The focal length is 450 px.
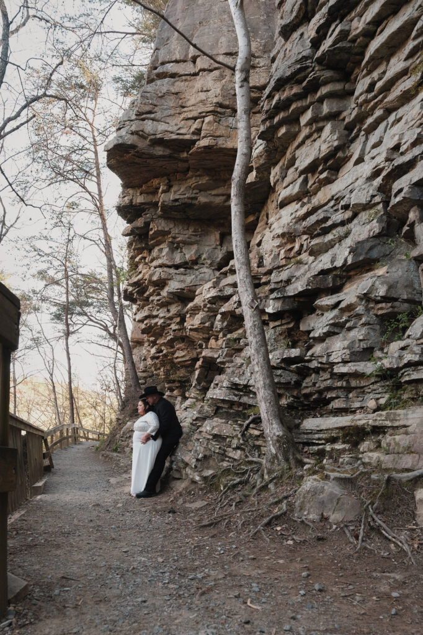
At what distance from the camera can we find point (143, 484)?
8.60 m

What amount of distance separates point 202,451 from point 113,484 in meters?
2.96

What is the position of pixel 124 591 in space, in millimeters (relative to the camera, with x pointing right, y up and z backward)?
(-777, -2466, -4023)

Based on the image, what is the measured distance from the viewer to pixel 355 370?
643 cm

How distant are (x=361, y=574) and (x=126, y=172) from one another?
13177mm

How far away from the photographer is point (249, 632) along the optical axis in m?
3.28

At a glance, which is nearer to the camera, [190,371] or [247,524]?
[247,524]

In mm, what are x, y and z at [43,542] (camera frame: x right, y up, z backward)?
(-2070, -2764, -5504)

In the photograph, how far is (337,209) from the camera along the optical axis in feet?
26.2

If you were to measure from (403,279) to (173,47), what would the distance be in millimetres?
11626

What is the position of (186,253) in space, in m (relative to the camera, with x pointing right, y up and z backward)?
(-0.85, 2.16, -15.07)

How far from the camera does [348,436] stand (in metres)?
6.17

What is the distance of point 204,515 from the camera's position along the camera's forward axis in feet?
21.9

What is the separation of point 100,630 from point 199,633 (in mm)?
744

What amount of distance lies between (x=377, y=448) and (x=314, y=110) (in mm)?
6545

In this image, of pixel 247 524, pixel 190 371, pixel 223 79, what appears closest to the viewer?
pixel 247 524

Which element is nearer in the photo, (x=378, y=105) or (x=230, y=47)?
(x=378, y=105)

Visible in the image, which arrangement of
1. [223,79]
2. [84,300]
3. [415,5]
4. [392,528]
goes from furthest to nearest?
[84,300]
[223,79]
[415,5]
[392,528]

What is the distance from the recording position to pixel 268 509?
19.3 ft

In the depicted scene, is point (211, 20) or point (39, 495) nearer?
point (39, 495)

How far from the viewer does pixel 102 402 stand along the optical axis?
33.1 meters

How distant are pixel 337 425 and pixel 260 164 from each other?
22.3 feet

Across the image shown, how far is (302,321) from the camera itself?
826 centimetres
